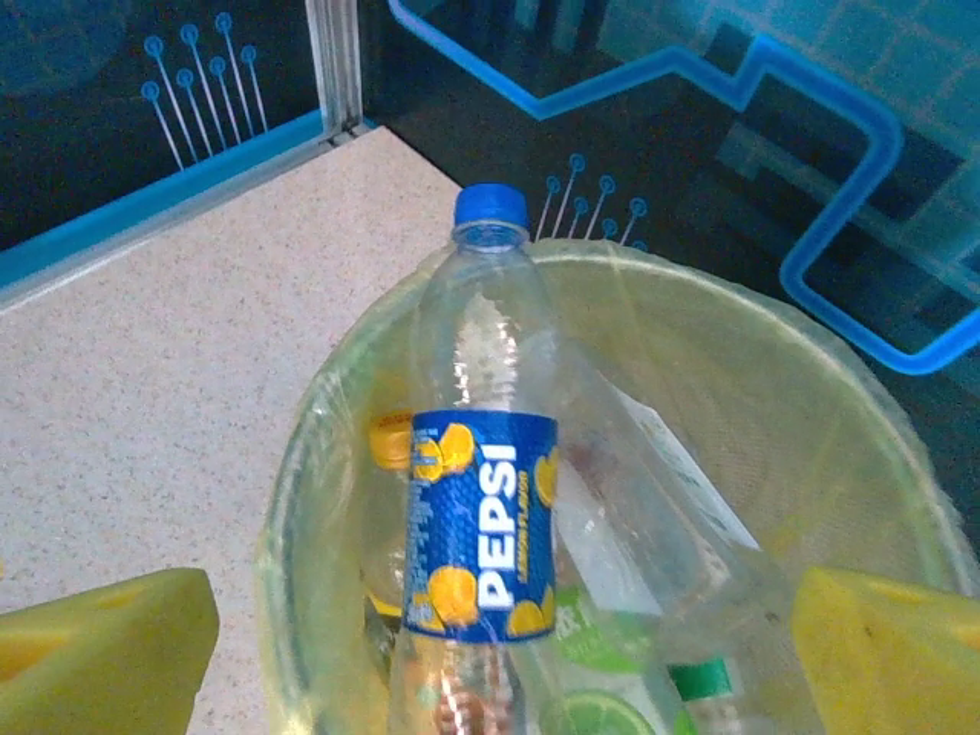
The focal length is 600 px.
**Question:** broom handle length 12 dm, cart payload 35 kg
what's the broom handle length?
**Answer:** 12 dm

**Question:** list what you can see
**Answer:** A lined bin holding plastic bottles, yellow gripper fingers, a speckled pale floor and dark panels with blue graphics.

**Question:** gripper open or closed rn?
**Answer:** It's open, with the two yellow fingers wide apart.

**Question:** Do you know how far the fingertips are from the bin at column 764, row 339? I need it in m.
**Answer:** 0.253 m

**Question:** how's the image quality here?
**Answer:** a bit grainy and soft

